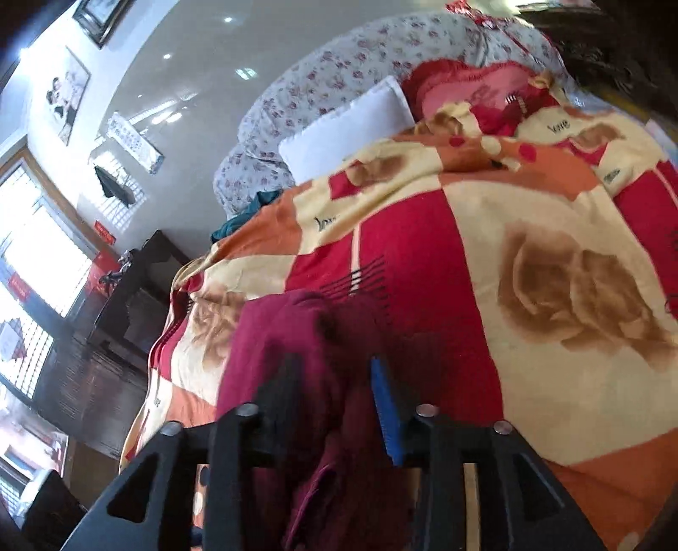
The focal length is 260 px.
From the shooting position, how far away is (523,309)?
7.07 inches

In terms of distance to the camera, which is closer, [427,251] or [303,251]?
[427,251]

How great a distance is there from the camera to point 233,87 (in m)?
0.801

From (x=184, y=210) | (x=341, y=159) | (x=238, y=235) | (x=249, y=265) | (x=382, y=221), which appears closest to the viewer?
(x=382, y=221)

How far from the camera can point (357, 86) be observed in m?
0.549

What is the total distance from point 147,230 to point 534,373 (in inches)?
86.13

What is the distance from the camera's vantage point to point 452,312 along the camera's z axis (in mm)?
207

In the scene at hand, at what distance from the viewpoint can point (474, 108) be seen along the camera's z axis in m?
0.402

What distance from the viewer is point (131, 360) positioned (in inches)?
68.27

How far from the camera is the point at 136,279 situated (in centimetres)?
139.0

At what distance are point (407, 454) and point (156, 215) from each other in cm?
195.6

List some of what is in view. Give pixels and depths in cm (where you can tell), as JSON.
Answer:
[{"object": "blanket", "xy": [551, 275], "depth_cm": 18.1}, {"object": "maroon garment", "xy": [288, 339]}, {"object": "white pillow", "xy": [347, 127], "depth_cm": 55.7}, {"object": "dark cabinet", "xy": [123, 296], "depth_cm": 127.7}]

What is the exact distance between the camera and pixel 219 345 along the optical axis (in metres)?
0.349

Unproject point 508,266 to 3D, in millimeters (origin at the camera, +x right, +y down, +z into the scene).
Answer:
(162, -24, 202)

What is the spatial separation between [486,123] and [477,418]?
21.69 inches

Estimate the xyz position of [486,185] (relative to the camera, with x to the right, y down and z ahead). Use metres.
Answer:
(0.167, -0.117, 0.233)

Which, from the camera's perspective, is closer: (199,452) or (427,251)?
(199,452)

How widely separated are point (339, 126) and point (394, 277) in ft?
1.712
